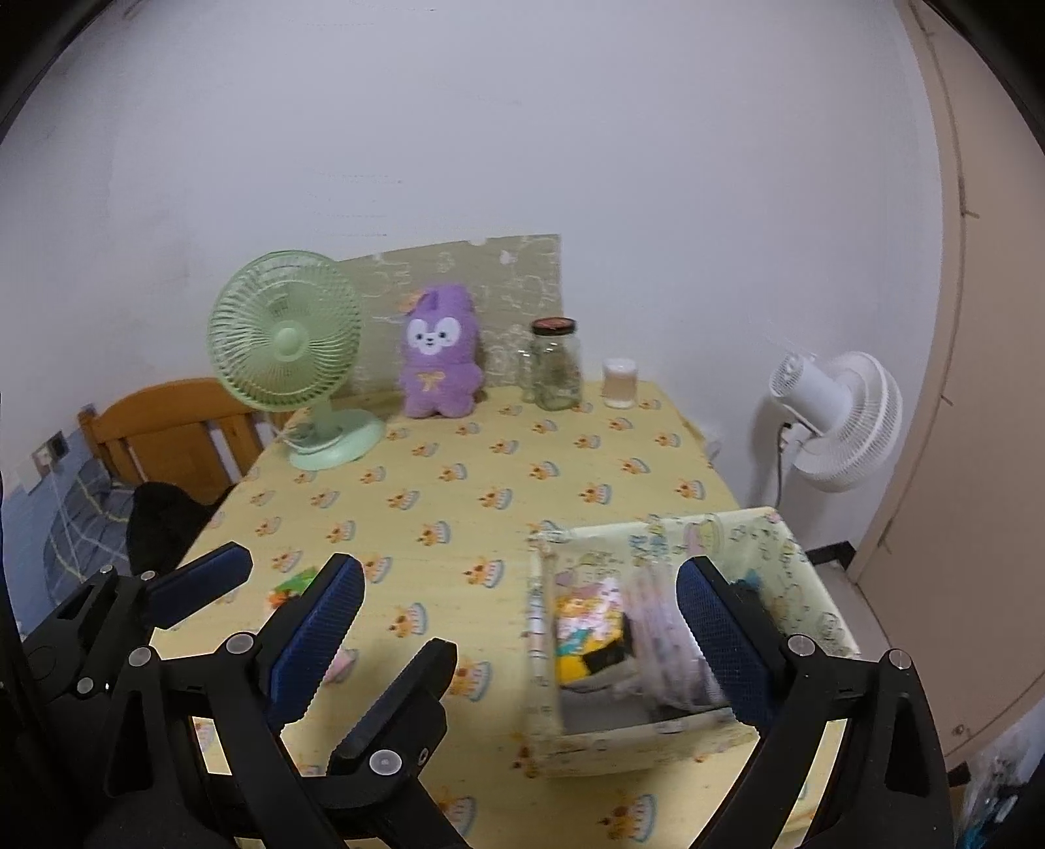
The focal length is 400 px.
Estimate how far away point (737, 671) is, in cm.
7.1
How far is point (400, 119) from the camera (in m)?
0.498
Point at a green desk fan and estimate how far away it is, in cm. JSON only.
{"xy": [288, 340], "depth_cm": 42.1}
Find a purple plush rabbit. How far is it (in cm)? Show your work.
Position in the image: (438, 360)
Opposite edges: (402, 352), (477, 350)
Span in pixels = √((477 − 402)² + (352 − 350)²) = 75 px
Actual span ≈ 12.6 cm
Depth = focal length × actual span ÷ span in pixels = 400 × 12.6 ÷ 75 = 67.2 cm
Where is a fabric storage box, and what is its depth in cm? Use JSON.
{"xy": [809, 588], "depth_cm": 20.9}
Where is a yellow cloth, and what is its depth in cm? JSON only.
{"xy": [458, 523], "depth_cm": 44.5}
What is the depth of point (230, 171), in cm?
49.7
